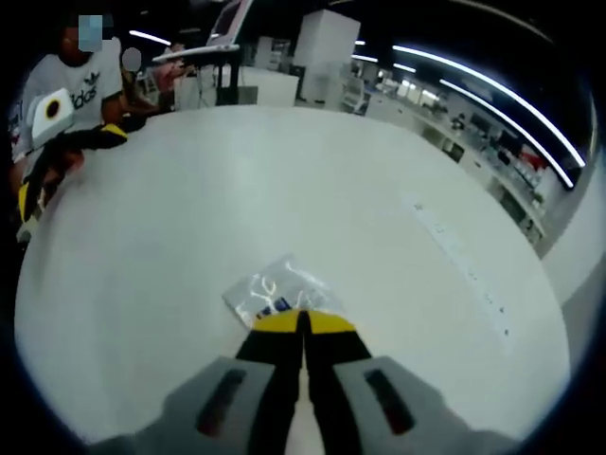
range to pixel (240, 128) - 33.8 centimeters
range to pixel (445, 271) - 17.8 centimeters
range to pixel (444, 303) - 14.8 centimeters
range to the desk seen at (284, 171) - 24.9 centimeters
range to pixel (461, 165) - 144.4 centimeters
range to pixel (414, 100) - 338.3 centimeters
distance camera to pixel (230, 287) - 13.1 centimeters
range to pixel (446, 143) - 200.1 centimeters
